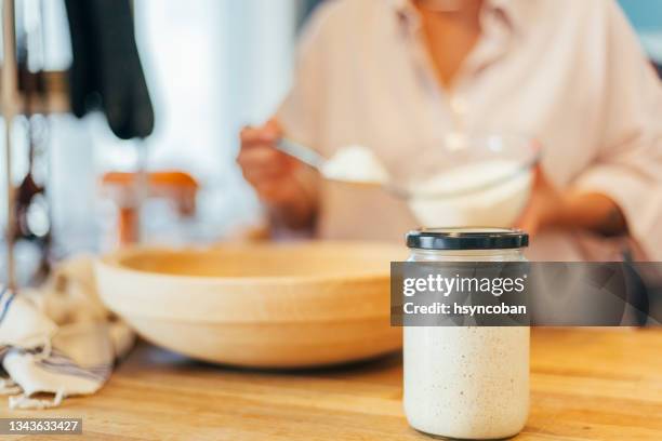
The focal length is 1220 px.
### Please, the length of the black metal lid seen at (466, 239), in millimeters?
~91 millimeters.

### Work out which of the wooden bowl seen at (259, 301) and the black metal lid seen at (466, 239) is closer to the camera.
The black metal lid.

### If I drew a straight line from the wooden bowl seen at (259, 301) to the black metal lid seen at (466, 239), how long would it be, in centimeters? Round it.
~23 centimeters.

